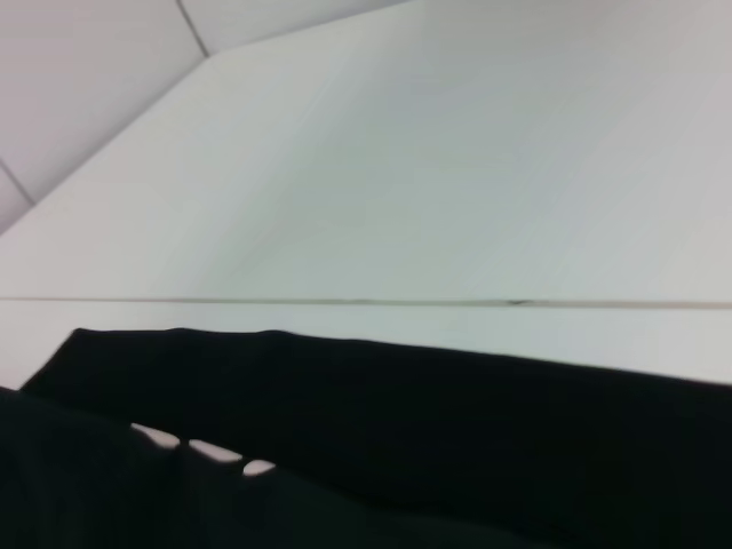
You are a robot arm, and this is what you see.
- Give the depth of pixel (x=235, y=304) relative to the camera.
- 53.1 centimetres
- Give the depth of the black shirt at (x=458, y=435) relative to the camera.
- 34.5 centimetres
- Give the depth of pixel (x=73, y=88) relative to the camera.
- 99.2 centimetres
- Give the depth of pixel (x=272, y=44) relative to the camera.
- 106.7 centimetres
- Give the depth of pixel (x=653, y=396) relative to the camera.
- 32.4 centimetres
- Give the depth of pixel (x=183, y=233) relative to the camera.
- 66.7 centimetres
